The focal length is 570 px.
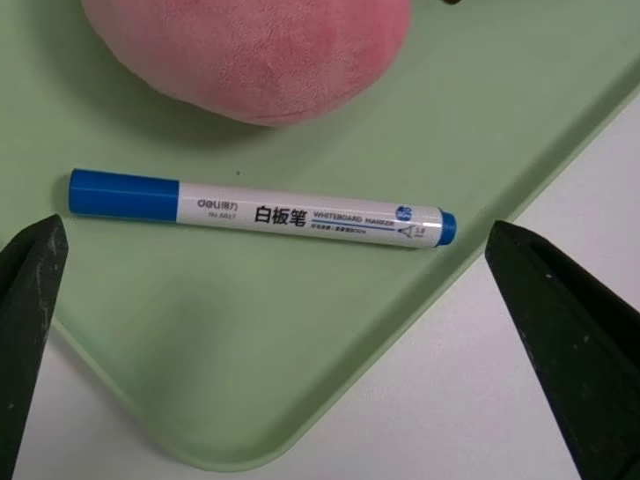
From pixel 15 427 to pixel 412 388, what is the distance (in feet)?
0.562

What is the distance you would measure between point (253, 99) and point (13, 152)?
96 mm

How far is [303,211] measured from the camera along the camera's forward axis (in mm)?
210

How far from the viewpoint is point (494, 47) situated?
0.259 m

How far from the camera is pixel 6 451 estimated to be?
0.081 m

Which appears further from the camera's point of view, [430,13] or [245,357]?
[430,13]

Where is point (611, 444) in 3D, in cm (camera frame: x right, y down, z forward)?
(4.3, 3.0, 9.1)

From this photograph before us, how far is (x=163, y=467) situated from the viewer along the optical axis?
0.200 meters

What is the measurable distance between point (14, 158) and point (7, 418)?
14.4cm

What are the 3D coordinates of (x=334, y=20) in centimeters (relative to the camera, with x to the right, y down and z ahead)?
(0.4, -6.1, 16.3)

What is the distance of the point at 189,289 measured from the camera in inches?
8.20

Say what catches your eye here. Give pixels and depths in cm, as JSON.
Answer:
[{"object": "marker", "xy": [258, 210], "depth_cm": 20.6}, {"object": "peach", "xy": [242, 24], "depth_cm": 15.6}]

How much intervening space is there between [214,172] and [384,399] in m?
0.111

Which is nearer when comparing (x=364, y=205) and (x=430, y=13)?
(x=364, y=205)

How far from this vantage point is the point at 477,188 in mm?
248

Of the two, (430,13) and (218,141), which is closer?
(218,141)

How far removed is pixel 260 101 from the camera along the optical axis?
17.4 centimetres

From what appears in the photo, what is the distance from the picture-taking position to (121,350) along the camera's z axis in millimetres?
198
